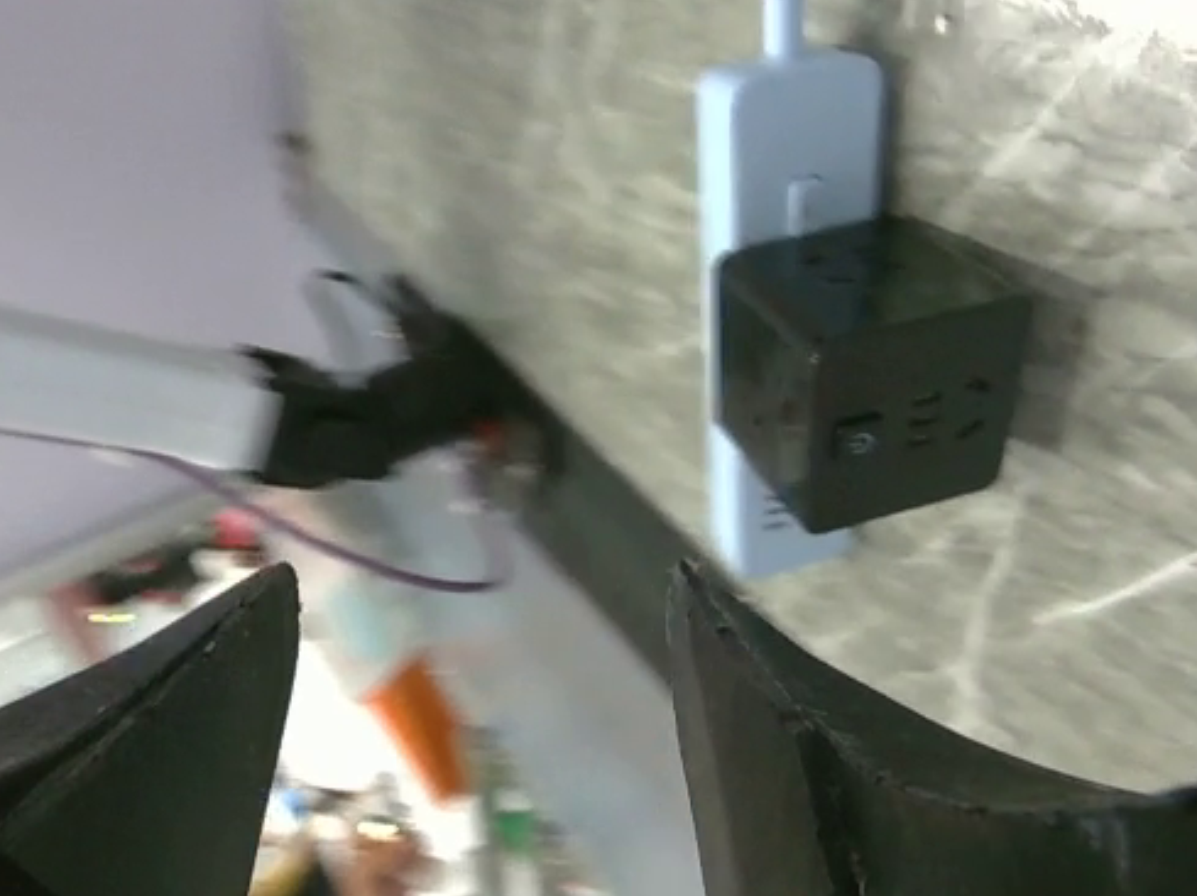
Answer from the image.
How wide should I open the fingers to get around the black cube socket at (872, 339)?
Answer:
about 3.2 inches
